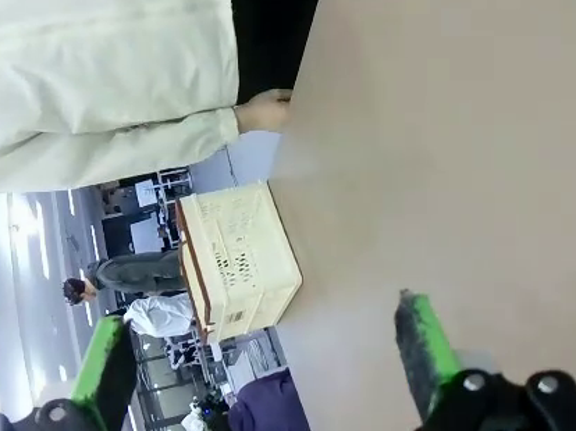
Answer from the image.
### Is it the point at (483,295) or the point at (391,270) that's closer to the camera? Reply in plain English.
The point at (483,295), it seems.

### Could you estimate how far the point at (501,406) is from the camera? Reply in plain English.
Close to 9.9 centimetres.

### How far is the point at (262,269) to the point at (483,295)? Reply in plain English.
About 61.3 centimetres, straight-line.

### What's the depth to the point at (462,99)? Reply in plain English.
Depth: 42.5 centimetres.

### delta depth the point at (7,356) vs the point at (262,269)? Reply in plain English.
Just about 287.4 centimetres.

